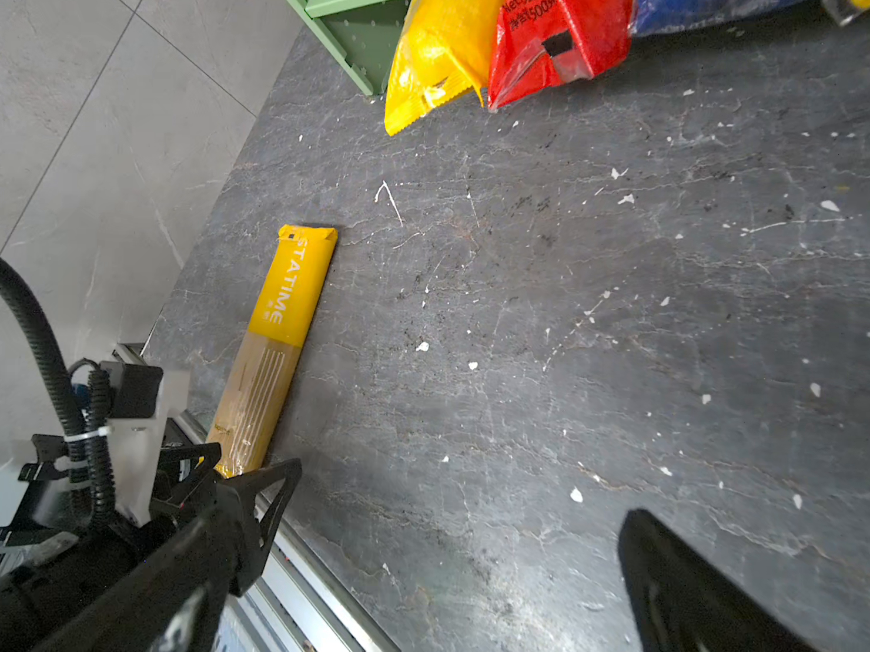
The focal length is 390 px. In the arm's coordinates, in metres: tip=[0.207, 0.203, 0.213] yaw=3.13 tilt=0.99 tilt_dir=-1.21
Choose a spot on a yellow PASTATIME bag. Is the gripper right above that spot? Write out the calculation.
Yellow PASTATIME bag: at (263, 369)
Spot straight below the gripper: (578, 501)
Gap right in the picture ≈ -0.307 m
Gap up in the picture ≈ 0.122 m
Picture right, in the arm's axes = (cos(yaw), sin(yaw)) = (cos(3.13), sin(3.13)) = (-1.000, 0.012)
Picture up, in the arm's axes = (-sin(yaw), cos(yaw)) = (-0.012, -1.000)
Move = gap right × picture right + gap up × picture up = -0.307 × (-1.000, 0.012) + 0.122 × (-0.012, -1.000) = (0.306, -0.126) m
New position = tip + move = (0.207, 0.203) + (0.306, -0.126) = (0.513, 0.077) m
Distance to move = √(0.306² + (-0.126)²) = 0.331 m
Lined up (within 0.02 m)? 0.331 ≥ 0.02, so no
